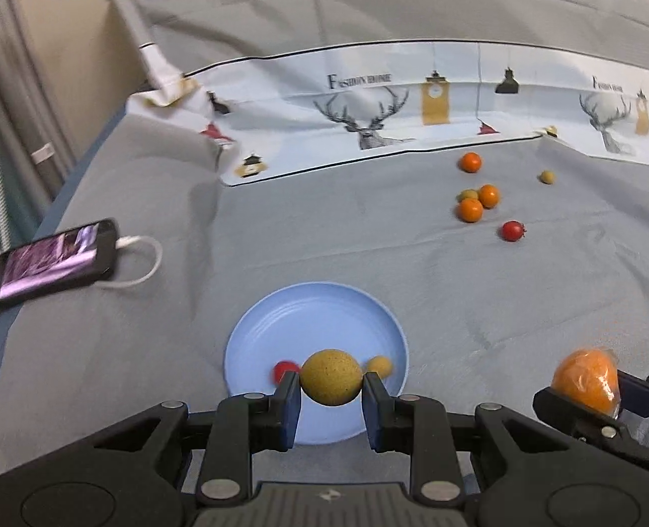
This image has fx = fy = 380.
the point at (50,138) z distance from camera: 0.757 meters
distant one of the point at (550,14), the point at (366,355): the point at (550,14)
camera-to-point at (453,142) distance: 0.667 meters
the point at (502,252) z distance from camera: 0.512 meters
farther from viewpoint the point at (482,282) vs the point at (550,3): the point at (550,3)
